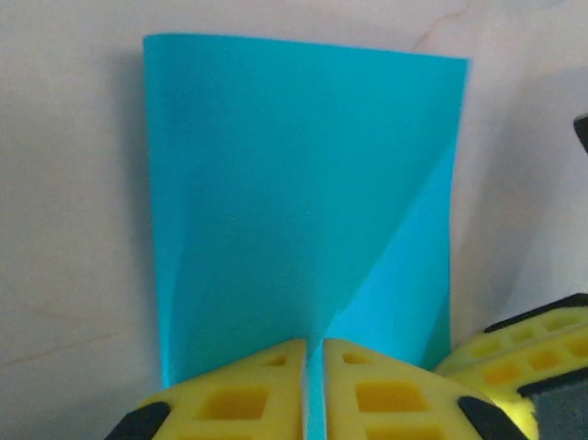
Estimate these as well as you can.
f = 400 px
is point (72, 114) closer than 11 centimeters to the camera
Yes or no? Yes.
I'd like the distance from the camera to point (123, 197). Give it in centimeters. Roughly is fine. That's 7 centimeters.
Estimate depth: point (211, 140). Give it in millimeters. 77 millimeters or so.
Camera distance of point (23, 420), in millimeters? The depth is 64 millimeters.
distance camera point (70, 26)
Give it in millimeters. Maybe 62 millimeters.
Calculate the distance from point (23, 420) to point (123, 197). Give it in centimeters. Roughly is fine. Just about 4 centimeters.
